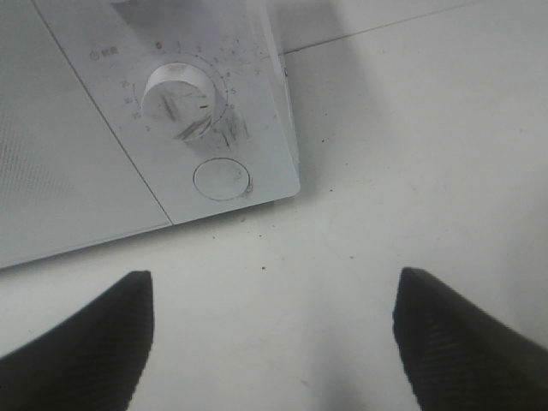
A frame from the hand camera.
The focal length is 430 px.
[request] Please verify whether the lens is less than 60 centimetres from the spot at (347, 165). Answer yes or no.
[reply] yes
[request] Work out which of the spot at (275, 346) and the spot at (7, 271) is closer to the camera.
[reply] the spot at (275, 346)
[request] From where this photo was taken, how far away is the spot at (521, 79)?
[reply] ~33.0 centimetres
